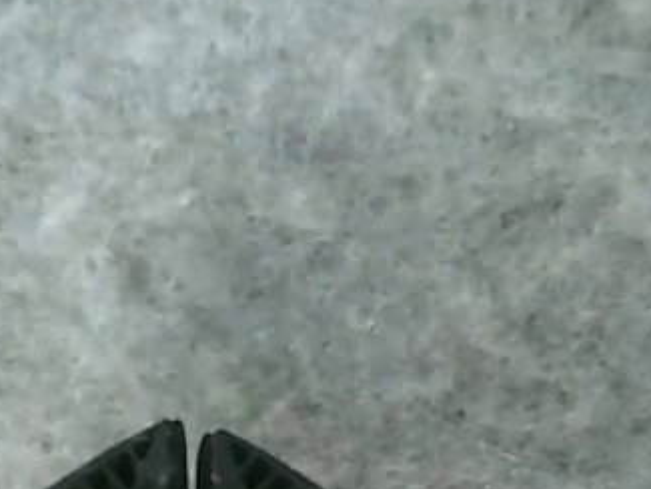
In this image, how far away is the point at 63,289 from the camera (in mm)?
125

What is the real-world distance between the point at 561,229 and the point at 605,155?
0.038 ft

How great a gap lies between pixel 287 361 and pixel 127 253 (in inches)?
1.08

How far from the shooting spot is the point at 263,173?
12.5cm

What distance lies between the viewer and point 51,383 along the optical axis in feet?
0.41

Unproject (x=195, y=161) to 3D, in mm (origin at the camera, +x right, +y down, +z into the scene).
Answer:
(-18, -11, 124)

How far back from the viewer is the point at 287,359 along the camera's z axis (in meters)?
0.13

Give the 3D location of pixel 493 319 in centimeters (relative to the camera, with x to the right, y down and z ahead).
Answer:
(2.4, 1.1, 13.1)

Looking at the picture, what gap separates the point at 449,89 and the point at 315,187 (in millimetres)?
22

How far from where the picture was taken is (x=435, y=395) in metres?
0.13

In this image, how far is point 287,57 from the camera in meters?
0.12

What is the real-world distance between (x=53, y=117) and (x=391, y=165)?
0.05m

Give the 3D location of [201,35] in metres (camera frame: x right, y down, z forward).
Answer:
(-0.017, -0.028, 0.122)

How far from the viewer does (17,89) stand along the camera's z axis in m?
0.12

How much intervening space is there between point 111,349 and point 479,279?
0.175 ft

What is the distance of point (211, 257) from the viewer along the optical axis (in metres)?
0.13

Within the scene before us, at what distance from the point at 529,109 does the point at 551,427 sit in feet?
0.15

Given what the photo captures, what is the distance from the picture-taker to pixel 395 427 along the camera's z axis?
0.431 ft
